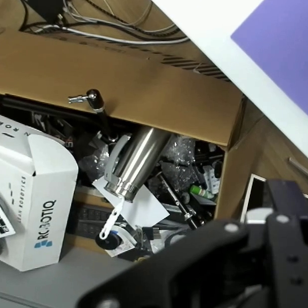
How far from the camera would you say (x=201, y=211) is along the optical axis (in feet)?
3.570

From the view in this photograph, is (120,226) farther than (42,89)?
Yes

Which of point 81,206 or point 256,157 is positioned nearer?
point 81,206

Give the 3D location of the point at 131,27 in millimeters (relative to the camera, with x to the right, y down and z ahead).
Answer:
(-71, -431, 1294)

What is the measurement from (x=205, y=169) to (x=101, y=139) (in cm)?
30.9

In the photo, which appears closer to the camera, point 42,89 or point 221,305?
point 221,305

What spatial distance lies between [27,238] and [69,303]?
228mm

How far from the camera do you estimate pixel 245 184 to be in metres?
1.242

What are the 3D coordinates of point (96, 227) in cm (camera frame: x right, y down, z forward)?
(-17.5, 23.2, 119.2)

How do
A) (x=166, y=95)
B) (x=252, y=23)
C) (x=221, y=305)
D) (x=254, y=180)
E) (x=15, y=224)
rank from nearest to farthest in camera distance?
1. (x=221, y=305)
2. (x=252, y=23)
3. (x=166, y=95)
4. (x=15, y=224)
5. (x=254, y=180)

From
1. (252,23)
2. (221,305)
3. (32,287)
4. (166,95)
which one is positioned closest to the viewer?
(221,305)

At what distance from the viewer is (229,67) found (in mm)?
495

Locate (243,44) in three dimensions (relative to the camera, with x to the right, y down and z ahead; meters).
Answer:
(0.117, -0.144, 0.470)

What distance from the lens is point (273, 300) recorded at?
81mm

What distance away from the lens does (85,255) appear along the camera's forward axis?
1255 millimetres

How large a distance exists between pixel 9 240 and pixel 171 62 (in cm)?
74.3

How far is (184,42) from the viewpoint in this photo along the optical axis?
1247 millimetres

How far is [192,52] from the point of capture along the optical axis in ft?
4.113

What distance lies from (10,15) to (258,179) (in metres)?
1.081

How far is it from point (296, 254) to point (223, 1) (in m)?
0.421

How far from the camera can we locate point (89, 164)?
113.0 centimetres

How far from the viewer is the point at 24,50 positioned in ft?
3.736

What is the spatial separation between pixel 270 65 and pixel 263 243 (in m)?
0.403
